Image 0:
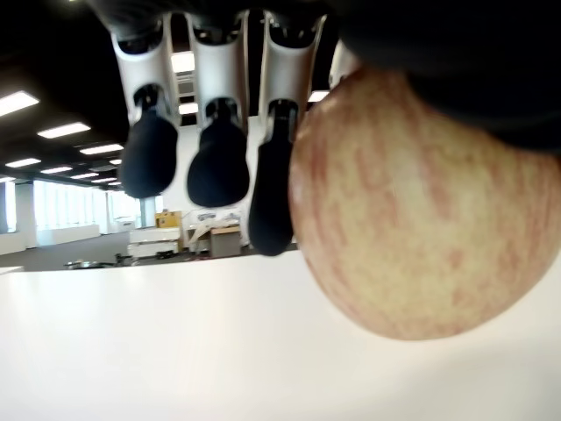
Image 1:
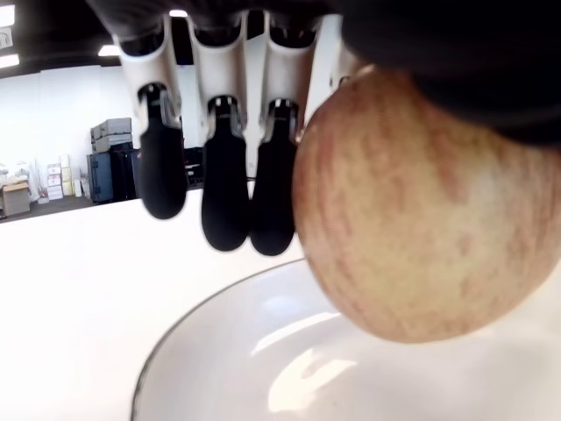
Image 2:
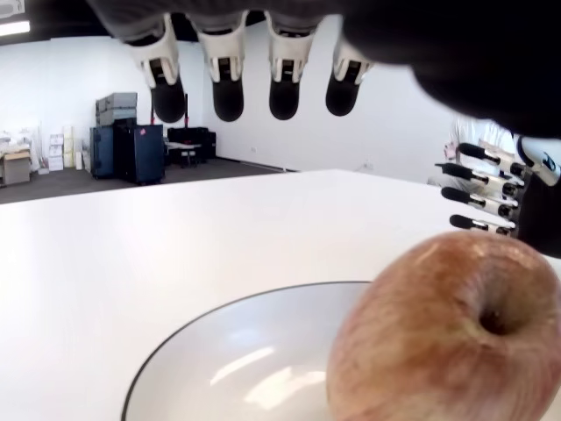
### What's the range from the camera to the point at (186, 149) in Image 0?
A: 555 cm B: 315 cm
A

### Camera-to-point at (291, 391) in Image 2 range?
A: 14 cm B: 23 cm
A

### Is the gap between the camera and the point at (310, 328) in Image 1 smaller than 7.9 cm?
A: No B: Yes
A

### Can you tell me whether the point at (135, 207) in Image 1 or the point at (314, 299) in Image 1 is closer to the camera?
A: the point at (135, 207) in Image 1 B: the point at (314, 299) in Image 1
B

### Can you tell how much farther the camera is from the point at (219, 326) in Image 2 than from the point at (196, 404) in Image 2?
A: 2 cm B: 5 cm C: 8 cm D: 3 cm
D

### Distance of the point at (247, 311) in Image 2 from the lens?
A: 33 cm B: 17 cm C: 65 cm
B

